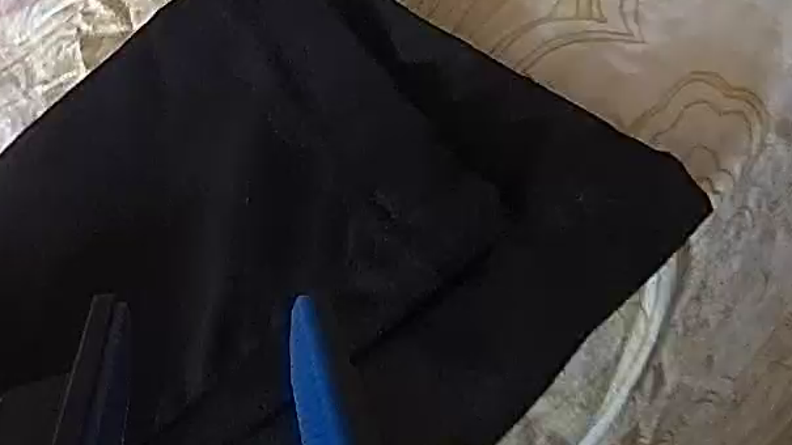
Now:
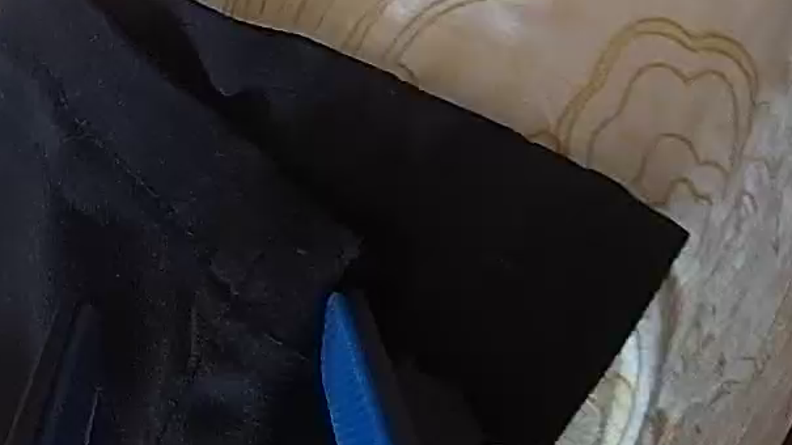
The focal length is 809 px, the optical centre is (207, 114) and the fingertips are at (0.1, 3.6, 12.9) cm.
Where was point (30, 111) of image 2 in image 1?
[242, 54]
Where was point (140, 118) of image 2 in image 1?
[335, 75]
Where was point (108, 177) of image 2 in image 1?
[303, 113]
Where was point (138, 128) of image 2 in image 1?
[332, 83]
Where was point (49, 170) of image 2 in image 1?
[255, 99]
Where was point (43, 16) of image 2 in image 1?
out of view
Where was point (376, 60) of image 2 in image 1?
[513, 66]
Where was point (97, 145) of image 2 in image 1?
[301, 89]
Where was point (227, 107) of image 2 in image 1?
[404, 80]
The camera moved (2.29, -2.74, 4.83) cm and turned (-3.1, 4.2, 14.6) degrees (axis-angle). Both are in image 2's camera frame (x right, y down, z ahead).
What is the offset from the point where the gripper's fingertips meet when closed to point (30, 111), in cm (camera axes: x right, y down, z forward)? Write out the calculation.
Same point in image 1: (242, 54)
Lens distortion: small
With the camera's turn undone = (242, 54) rotated by (3.1, -4.2, -14.6) degrees = (161, 11)
Shift in x = 161 − 30 = 131 px
Pixels from centre = 161 − 207 = -46 px
Depth = (focal length × move right − pixels from centre × move ahead) ÷ shift = (809 × 2.29 − (-46) × 4.83) ÷ 131 = (1852.61 − (-222.18)) ÷ 131 = 2074.79 ÷ 131 = 15.8 cm
Right of the camera = (x − centre x) × depth ÷ focal length = (30 − 207) × 15.8 ÷ 809 = -3.5 cm
Down from the camera = (y − centre y) × depth ÷ focal length = (111 − 114) × 15.8 ÷ 809 = -0.1 cm
From the fingertips = (right, down, depth) − fingertips = (-3.5, -0.1, 15.8) − (0.1, 3.6, 12.9) = (-3.6, -3.7, 2.9) cm
If I closed now, would that point be between the fingertips? no
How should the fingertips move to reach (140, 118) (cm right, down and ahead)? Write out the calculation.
Same point in image 1: (335, 75)
Lens distortion: small
With the camera's turn undone = (335, 75) rotated by (3.1, -4.2, -14.6) degrees = (257, 8)
Shift in x = 257 − 140 = 117 px
Pixels from centre = 257 − 207 = 50 px
Depth = (focal length × move right − pixels from centre × move ahead) ÷ shift = (809 × 2.29 − 50 × 4.83) ÷ 117 = (1852.61 − 241.5) ÷ 117 = 1611.11 ÷ 117 = 13.8 cm
Right of the camera = (x − centre x) × depth ÷ focal length = (140 − 207) × 13.8 ÷ 809 = -1.1 cm
Down from the camera = (y − centre y) × depth ÷ focal length = (118 − 114) × 13.8 ÷ 809 = 0.1 cm
From the fingertips = (right, down, depth) − fingertips = (-1.1, 0.1, 13.8) − (0.1, 3.6, 12.9) = (-1.2, -3.5, 0.9) cm
If I closed now, would that point be between the fingertips? no
